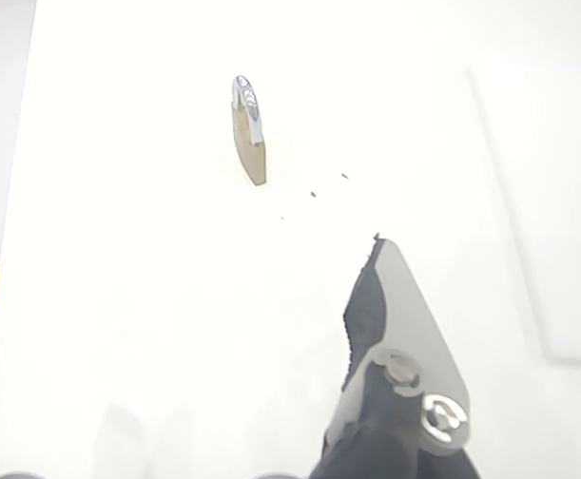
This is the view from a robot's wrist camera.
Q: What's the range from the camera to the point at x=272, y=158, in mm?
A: Approx. 315 mm.
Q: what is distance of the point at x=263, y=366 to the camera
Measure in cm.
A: Approx. 24.8 cm.
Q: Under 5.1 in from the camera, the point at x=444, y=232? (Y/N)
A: N.
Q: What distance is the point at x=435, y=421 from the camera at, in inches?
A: Approx. 3.7 in.
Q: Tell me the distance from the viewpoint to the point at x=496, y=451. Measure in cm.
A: Approx. 23.3 cm.
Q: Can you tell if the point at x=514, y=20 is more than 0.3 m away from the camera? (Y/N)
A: Y.
